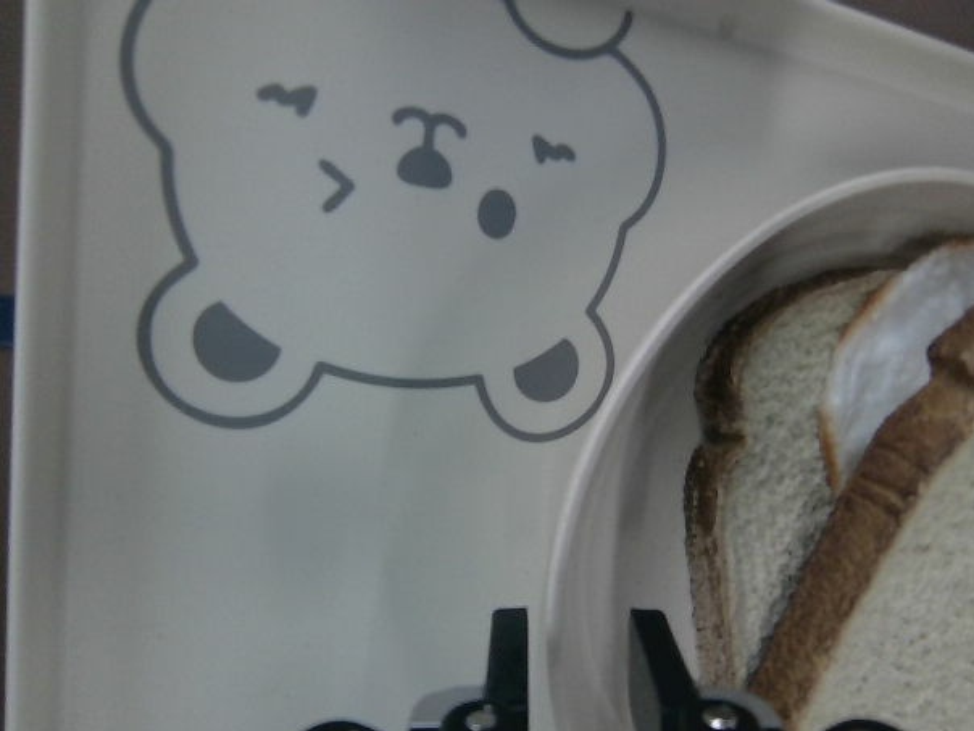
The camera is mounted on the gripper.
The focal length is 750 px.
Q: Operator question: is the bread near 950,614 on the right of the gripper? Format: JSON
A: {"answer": true}
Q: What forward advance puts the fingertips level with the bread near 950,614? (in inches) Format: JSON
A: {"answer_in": 1.4}
